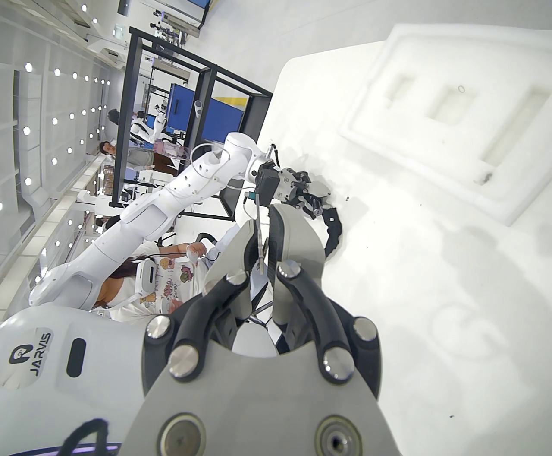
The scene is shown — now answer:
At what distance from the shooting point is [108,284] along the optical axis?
2.729ft

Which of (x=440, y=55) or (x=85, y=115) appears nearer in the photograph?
(x=440, y=55)

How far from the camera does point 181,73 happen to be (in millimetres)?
4448

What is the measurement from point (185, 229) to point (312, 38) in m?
3.551

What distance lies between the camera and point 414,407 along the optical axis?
0.909ft

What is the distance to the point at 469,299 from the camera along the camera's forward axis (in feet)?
0.815

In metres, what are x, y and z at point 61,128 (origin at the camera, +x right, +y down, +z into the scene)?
(-4.752, -2.082, 4.432)

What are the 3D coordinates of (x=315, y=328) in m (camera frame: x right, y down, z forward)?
(0.016, 0.036, 0.067)

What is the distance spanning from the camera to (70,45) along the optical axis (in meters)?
3.919

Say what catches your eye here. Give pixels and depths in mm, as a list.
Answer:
- key (260, 252): 115 mm

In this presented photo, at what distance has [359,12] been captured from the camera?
44.16 inches

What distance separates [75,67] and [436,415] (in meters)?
7.182

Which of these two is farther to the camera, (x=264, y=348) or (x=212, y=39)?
(x=212, y=39)

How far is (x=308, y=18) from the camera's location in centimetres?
149.1

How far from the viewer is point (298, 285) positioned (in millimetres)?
79

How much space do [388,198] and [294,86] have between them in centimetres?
47.0

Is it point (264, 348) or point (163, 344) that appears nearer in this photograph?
point (163, 344)

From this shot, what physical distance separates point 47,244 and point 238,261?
6248 millimetres
